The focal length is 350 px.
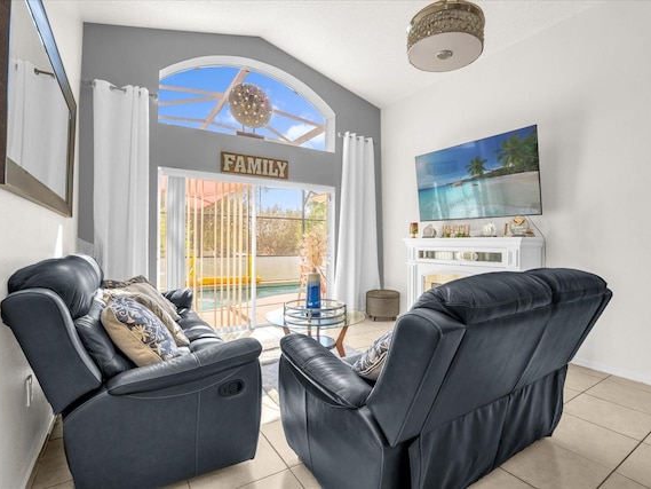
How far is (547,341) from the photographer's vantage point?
1.45m

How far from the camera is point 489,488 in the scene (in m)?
1.59

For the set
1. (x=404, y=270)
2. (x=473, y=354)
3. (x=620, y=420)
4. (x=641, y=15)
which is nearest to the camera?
(x=473, y=354)

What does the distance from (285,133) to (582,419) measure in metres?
4.24

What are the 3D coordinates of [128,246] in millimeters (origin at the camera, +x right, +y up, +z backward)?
(-1907, -21, -3471)

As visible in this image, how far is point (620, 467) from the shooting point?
173 centimetres

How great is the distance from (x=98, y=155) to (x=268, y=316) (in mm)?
2226

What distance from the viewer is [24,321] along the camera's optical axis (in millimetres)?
1222

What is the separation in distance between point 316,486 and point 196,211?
3.47 meters

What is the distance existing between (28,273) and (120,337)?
426mm

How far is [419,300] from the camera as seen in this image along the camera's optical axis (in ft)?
3.70

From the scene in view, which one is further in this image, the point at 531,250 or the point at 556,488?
the point at 531,250

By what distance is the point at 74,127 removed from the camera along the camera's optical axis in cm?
287

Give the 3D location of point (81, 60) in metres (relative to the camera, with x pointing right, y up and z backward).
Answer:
(-2.34, 1.77, -3.44)

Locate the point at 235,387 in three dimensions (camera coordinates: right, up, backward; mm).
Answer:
(-408, -646, -1609)

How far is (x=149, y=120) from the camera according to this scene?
146 inches

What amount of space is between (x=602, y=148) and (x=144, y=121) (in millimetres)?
4225

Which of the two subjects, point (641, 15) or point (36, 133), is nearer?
point (36, 133)

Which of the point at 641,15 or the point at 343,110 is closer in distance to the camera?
the point at 641,15

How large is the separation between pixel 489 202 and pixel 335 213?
202cm

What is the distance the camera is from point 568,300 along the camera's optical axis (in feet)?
4.52

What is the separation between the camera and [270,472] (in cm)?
172

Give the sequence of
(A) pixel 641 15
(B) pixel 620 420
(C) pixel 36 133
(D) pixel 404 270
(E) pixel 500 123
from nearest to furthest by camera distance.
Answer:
1. (C) pixel 36 133
2. (B) pixel 620 420
3. (A) pixel 641 15
4. (E) pixel 500 123
5. (D) pixel 404 270
